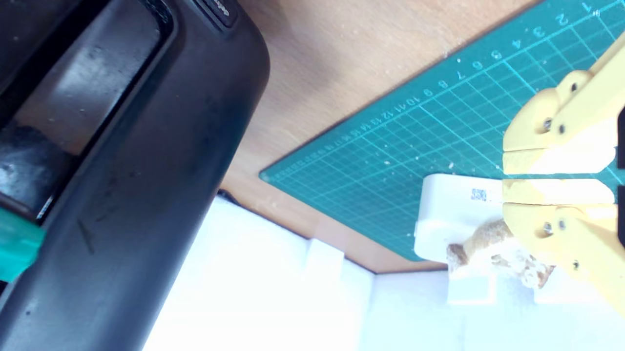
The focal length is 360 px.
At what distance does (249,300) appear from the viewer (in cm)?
58.7

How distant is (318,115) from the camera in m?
0.369

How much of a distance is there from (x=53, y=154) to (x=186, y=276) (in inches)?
17.21

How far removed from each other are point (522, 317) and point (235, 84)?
0.478 m

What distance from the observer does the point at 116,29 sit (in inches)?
6.83

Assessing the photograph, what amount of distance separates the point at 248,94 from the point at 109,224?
0.409ft

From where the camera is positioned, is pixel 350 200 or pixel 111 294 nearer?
pixel 111 294

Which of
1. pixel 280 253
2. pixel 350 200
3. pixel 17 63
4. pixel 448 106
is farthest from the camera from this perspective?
pixel 280 253

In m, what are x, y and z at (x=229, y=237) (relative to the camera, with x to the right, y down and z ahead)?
(-0.120, 0.094, 0.600)

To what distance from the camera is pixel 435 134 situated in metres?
0.338

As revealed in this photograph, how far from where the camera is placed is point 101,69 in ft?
0.546

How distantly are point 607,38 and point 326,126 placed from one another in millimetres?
234

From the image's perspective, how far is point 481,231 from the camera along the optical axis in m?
0.328

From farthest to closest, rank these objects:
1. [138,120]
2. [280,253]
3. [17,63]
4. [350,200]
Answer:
[280,253], [350,200], [138,120], [17,63]

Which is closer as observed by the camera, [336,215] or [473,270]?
[473,270]

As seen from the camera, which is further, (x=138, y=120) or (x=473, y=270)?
(x=473, y=270)

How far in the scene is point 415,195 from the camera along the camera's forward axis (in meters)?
0.438

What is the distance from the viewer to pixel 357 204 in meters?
0.503

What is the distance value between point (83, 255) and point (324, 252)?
550 millimetres

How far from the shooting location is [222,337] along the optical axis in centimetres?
55.1

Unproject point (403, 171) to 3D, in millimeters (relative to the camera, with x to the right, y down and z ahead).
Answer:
(114, -11, 404)

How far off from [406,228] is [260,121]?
0.267 meters

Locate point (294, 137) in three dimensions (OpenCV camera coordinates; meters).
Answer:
(-0.009, -0.051, 0.415)
